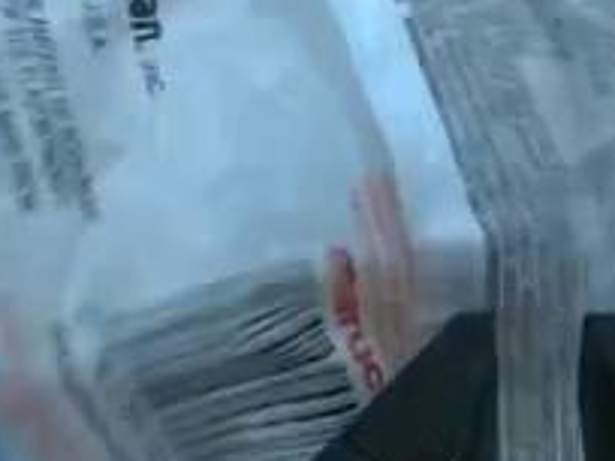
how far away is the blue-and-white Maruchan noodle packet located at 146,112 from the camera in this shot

Its depth is about 9.9 centimeters.

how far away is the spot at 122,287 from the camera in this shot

Its depth is about 10.0 centimeters.

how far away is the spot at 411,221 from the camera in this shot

Its depth is about 10.0 centimeters.

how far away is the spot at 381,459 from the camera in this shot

Its depth is about 7.1 centimeters.

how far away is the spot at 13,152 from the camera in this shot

Its depth is about 9.8 centimeters.

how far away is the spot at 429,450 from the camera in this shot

Its depth is about 7.2 centimeters.

